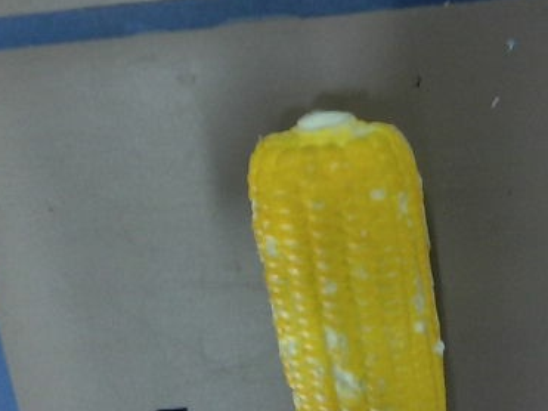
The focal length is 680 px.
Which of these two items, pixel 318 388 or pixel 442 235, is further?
pixel 442 235

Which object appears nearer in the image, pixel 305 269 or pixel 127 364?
pixel 305 269

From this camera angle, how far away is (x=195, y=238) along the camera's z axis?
200 mm

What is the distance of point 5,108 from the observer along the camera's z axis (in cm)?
19.1

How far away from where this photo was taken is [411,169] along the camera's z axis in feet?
0.56

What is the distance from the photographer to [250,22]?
18.0 centimetres

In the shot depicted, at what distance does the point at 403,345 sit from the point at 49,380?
11.2cm

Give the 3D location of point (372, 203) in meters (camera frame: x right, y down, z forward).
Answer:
(0.023, -0.001, 0.160)

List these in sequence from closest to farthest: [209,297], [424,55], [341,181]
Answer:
1. [341,181]
2. [424,55]
3. [209,297]

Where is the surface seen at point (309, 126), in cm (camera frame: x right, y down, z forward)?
(0.9, -2.1, 18.0)

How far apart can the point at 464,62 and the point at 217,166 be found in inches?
2.90

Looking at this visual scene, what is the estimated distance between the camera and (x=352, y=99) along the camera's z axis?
7.24 inches

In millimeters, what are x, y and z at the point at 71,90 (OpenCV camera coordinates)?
(-54, -31, 189)

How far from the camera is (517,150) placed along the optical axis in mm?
187

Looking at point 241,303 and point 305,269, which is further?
point 241,303

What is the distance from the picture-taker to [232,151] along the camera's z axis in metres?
0.19

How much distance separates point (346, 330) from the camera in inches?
6.62

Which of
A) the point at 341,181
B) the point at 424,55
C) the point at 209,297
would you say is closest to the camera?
the point at 341,181

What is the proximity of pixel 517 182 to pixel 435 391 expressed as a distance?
0.06 metres

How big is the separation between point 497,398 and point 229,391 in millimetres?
84

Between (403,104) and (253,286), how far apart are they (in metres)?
0.07

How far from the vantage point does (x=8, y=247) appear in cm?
20.4
